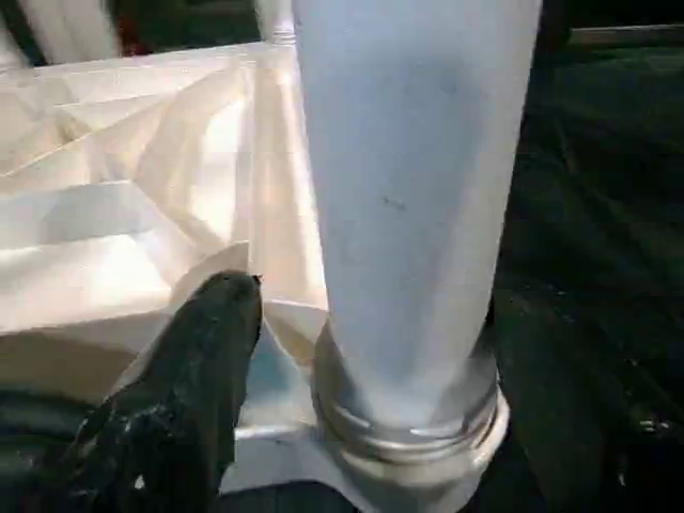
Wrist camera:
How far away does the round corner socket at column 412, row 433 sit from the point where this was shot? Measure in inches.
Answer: Approximately 3.7 in
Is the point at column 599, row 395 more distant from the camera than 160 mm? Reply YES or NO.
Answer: NO
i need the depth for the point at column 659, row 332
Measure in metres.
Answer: Approximately 0.187 m
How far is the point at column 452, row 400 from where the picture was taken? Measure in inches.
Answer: Approximately 3.6 in
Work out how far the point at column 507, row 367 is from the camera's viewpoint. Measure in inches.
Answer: Approximately 3.5 in
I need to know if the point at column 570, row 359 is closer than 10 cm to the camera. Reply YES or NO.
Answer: YES
